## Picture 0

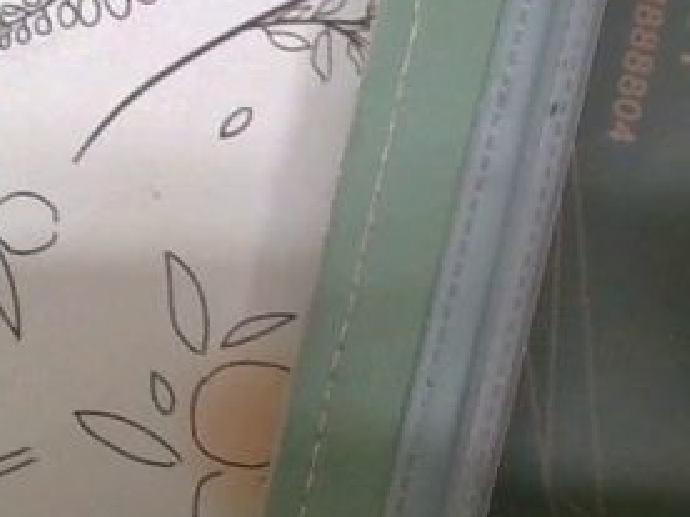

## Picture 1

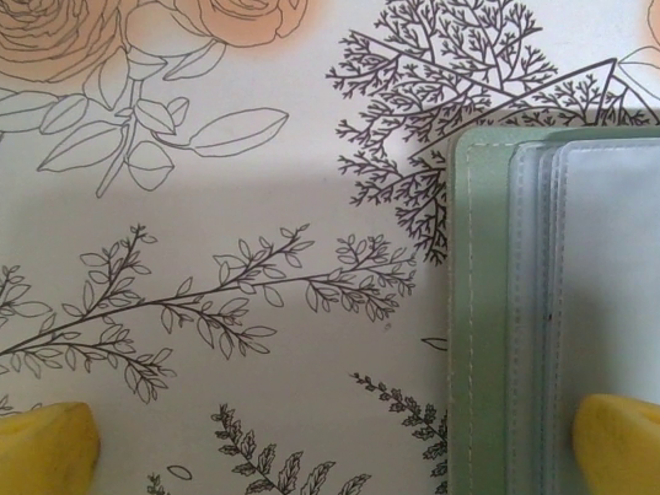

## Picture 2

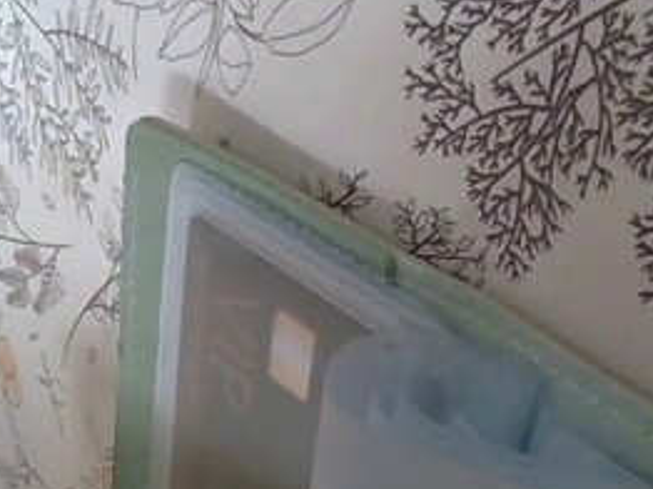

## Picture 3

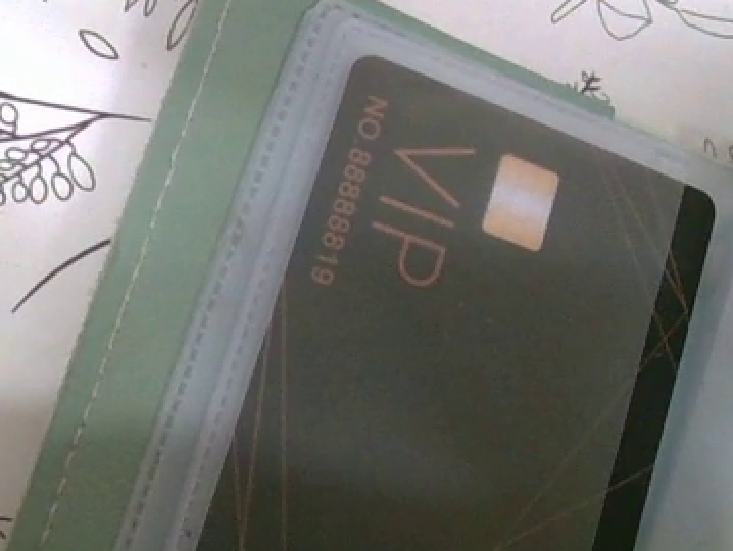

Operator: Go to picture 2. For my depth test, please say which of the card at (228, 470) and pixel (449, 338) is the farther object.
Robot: The card at (228, 470).
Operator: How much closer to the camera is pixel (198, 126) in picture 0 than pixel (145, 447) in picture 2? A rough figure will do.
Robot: 0.08 meters.
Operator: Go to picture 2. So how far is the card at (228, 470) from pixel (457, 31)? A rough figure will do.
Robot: Approximately 0.08 meters.
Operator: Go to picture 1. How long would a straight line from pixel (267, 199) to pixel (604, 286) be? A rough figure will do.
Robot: Approximately 0.07 meters.
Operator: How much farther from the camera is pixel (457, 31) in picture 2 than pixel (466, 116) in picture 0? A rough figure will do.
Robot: 0.02 meters.
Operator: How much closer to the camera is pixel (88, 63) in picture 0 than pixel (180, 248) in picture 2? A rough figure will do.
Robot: 0.06 meters.
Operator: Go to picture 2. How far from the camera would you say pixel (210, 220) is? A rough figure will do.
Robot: Approximately 0.15 meters.
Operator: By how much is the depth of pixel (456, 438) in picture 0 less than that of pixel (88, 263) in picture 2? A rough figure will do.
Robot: 0.11 meters.
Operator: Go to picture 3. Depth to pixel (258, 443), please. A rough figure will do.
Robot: Approximately 0.09 meters.
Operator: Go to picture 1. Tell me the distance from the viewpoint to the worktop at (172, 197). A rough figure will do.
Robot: Approximately 0.10 meters.
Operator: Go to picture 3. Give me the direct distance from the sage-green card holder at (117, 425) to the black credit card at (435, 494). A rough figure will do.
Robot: Approximately 0.04 meters.
